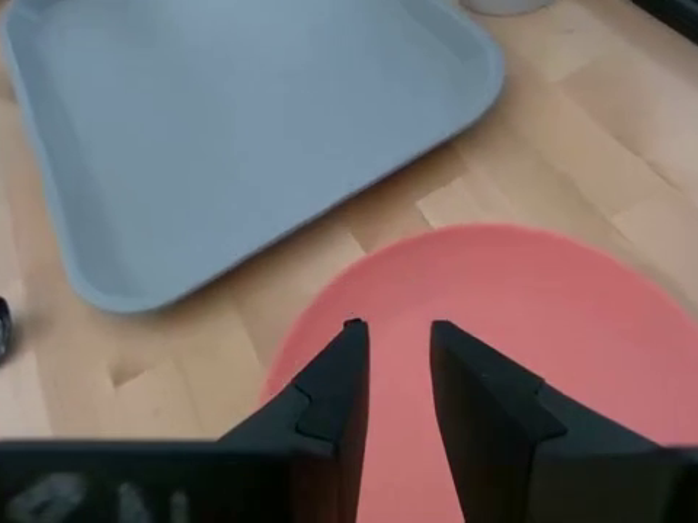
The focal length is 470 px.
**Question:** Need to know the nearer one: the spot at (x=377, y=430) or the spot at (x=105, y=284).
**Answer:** The spot at (x=377, y=430).

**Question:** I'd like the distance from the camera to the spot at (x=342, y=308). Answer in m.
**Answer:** Approximately 0.290 m.

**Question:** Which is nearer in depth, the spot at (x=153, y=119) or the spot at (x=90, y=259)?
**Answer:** The spot at (x=90, y=259).

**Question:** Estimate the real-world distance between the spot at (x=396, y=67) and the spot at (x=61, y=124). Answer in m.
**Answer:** Approximately 0.302 m.

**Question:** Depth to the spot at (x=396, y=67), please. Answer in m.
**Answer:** Approximately 0.382 m.

